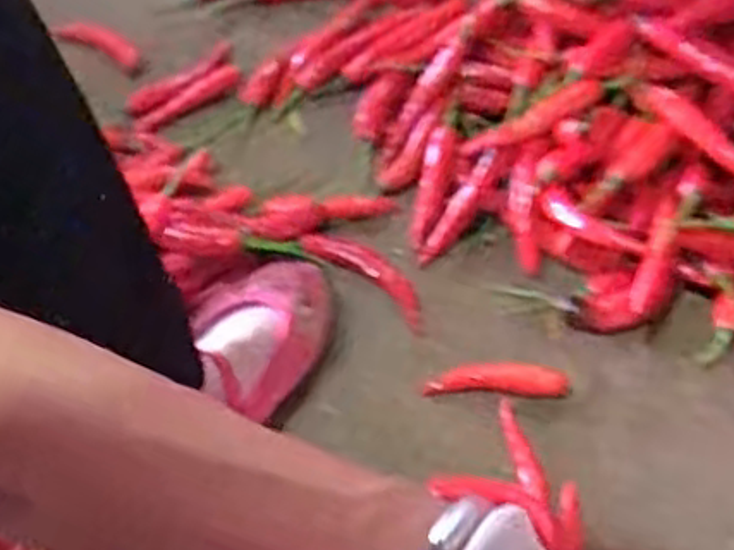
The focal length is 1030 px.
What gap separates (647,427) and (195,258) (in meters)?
0.349

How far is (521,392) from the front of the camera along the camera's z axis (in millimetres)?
723

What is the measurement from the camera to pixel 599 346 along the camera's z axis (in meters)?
0.746

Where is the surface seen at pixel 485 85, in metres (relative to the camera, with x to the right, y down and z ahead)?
(0.099, -0.159, 0.861)

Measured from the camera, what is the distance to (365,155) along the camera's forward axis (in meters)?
0.856

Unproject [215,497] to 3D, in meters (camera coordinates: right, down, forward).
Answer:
(-0.045, 0.067, 0.307)

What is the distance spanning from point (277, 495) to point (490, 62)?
2.017 feet

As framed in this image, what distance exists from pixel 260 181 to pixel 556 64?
0.883 ft

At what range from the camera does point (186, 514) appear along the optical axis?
308mm

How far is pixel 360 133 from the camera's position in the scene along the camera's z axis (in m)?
0.865

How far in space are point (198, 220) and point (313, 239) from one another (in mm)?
90

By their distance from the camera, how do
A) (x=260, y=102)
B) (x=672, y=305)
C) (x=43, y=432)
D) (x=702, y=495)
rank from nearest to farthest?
1. (x=43, y=432)
2. (x=702, y=495)
3. (x=672, y=305)
4. (x=260, y=102)

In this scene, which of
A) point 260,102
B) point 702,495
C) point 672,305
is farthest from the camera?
point 260,102

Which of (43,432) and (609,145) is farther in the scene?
(609,145)

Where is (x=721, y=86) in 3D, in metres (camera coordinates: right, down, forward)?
(0.257, -0.137, 0.747)

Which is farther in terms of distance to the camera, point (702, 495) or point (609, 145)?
point (609, 145)

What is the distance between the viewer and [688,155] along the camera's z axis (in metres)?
0.734

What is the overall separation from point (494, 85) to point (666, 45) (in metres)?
0.154

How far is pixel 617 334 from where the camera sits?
74.6 cm

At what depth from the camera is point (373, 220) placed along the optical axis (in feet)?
2.663

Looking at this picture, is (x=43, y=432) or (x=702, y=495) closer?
(x=43, y=432)

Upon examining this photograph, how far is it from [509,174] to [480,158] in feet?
0.116

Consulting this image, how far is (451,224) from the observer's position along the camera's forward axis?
2.658 feet
